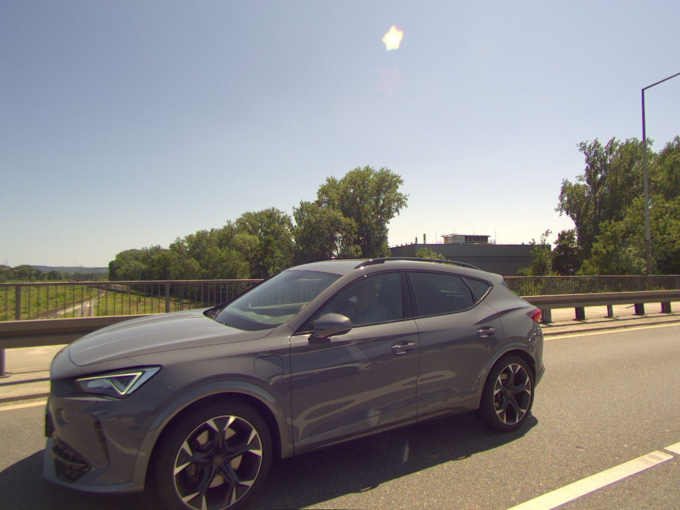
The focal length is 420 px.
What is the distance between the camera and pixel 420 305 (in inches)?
149

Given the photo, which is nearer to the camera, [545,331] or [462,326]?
[462,326]

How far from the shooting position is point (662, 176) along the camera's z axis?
7077 cm

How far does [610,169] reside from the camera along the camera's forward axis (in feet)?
257

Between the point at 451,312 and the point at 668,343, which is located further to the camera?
the point at 668,343

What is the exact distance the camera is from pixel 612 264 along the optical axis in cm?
5447

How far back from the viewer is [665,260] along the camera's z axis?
59663mm

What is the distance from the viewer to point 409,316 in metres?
3.71

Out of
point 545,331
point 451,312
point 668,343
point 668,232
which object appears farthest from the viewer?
point 668,232

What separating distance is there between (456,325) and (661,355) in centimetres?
555

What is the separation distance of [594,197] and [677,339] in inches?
3249

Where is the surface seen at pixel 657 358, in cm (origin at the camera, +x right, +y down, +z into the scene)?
(500, 157, 682)

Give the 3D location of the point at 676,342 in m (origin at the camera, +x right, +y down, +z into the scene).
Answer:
(6.34, 1.59, 8.16)

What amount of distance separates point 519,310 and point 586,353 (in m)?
3.98

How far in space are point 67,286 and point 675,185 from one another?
93.7m

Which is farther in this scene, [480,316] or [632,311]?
[632,311]

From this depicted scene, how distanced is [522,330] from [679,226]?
70878 mm

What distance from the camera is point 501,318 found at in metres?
3.88

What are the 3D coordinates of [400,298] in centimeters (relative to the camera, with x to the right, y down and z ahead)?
(55, 39, 385)

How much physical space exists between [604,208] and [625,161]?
8.83 meters

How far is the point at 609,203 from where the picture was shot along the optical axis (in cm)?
7736

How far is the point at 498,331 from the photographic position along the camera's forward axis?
3752mm

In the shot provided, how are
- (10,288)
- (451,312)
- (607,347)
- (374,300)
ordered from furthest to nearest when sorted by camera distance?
(607,347) → (10,288) → (451,312) → (374,300)
